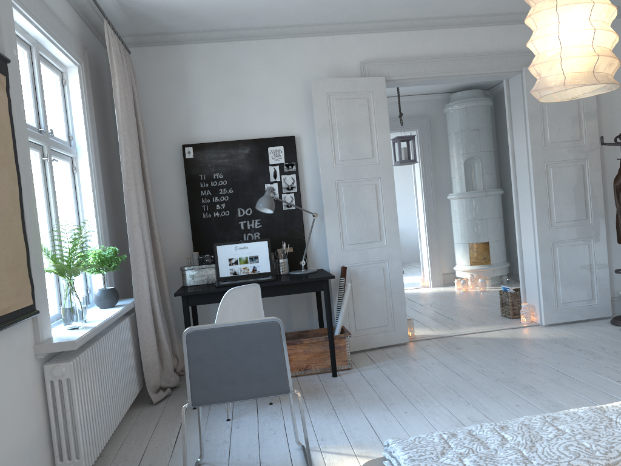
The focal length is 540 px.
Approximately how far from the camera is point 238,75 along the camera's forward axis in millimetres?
4572

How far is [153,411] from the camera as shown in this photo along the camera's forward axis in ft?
11.9

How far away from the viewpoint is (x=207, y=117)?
456cm

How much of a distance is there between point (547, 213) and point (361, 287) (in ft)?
6.01

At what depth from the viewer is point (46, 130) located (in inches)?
119

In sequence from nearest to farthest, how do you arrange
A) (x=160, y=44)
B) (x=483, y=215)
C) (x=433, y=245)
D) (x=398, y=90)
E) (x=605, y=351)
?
1. (x=605, y=351)
2. (x=160, y=44)
3. (x=398, y=90)
4. (x=483, y=215)
5. (x=433, y=245)

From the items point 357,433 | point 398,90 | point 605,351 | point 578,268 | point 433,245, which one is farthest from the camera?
point 433,245

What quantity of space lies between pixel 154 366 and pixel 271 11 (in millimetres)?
2819

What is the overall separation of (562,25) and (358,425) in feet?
7.29

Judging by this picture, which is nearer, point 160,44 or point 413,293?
point 160,44

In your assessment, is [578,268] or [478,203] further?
[478,203]

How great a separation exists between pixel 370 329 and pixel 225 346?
8.42 ft

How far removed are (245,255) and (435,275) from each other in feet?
14.4

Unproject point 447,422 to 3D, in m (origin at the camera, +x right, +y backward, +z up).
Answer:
(0.75, -2.96, -0.99)

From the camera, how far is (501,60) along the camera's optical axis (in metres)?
4.81

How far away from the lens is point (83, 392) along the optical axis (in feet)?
8.52

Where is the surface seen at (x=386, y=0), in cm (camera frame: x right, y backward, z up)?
(59, -419, 188)

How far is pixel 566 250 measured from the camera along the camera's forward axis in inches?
193

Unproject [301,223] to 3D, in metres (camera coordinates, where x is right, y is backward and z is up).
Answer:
(-0.08, -4.62, 0.17)

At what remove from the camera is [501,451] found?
1.28 m

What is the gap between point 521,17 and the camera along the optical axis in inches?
188

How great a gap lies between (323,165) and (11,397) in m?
2.98
